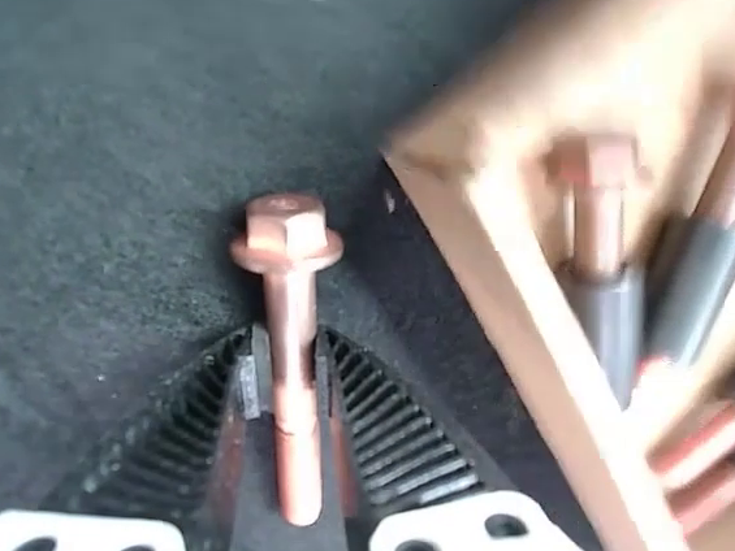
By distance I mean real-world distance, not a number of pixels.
What is the Euclidean distance between the spot at pixel (609, 350) and the spot at pixel (272, 181)?
Estimated: 91 mm.

Looking at this photo, what's the depth of the spot at pixel (76, 381)?
Depth: 125 mm.

How much farther into the scene does the spot at pixel (609, 350) lie than the spot at pixel (180, 513)?
That's about 68 mm.

Is the spot at pixel (13, 380) less than 50 mm out from the lens? Answer yes or no.
No.

Compute the depth of the spot at pixel (93, 294) in camera coordinates.
It's roughly 119 mm from the lens.

How far back from the lens is the spot at pixel (272, 181)?
Its depth is about 121 mm.

Depth estimate for the spot at pixel (155, 321), please.
Its depth is about 124 mm.

